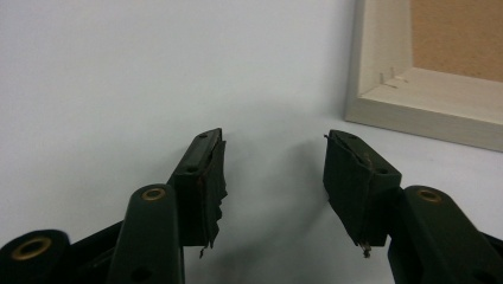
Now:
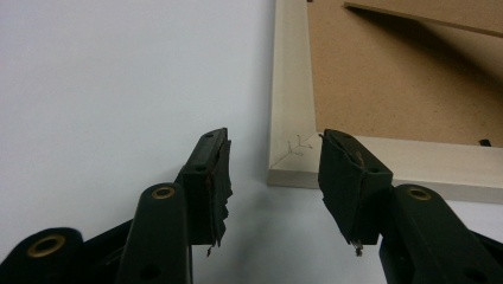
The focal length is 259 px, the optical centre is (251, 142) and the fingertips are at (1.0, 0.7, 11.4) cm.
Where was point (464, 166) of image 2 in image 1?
out of view
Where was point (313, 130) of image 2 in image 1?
[410, 64]
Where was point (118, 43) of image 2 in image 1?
out of view
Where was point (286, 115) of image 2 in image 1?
[379, 47]
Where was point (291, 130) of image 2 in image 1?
[384, 62]
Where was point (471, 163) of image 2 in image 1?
out of view
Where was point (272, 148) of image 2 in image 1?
[362, 77]
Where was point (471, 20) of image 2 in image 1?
out of view
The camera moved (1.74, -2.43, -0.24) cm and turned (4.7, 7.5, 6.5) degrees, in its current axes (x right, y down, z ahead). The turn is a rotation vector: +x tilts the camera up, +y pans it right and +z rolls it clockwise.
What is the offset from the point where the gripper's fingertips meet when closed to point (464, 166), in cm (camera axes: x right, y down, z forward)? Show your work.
Same point in image 1: out of view, so can't triangulate
Depth ≈ 12.4 cm
Right of the camera = (x - centre x) × depth / focal length = (464 - 251) × 12.4 / 259 = 10.2 cm
Down from the camera = (y - centre y) × depth / focal length = (166 - 142) × 12.4 / 259 = 1.1 cm
From the fingertips = (right, down, depth) - fingertips = (10.2, 1.1, 12.4) - (1.0, 0.7, 11.4) = (9.2, 0.4, 1.0) cm
Would the fingertips close on that exact spot? no
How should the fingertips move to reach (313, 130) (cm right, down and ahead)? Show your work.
Same point in image 1: (410, 64)
Lens distortion: small
Corrected for the turn = (410, 64) rotated by (-4.7, -7.5, -6.5) degrees = (356, 77)
Disparity in y = 77 - 130 = -53 px
Pixels from centre = 77 - 142 = -65 px
Depth = (focal length × move down - pixels from centre × move ahead) / disparity = (259 × (-2.43) - (-65) × (-0.24)) / (-53) = (-629.37 - 15.6) / (-53) = -644.97 / (-53) = 12.2 cm
Right of the camera = (x - centre x) × depth / focal length = (313 - 251) × 12.2 / 259 = 2.9 cm
Down from the camera = (y - centre y) × depth / focal length = (130 - 142) × 12.2 / 259 = -0.6 cm
From the fingertips = (right, down, depth) - fingertips = (2.9, -0.6, 12.2) - (1.0, 0.7, 11.4) = (1.9, -1.3, 0.8) cm
Would the fingertips close on that exact spot? maybe
